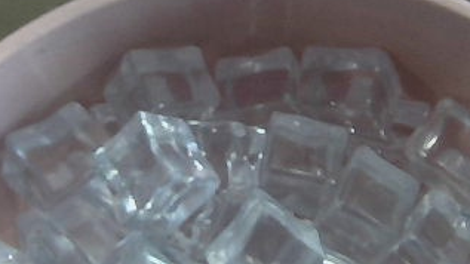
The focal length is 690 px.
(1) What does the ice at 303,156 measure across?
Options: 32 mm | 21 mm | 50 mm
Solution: 21 mm
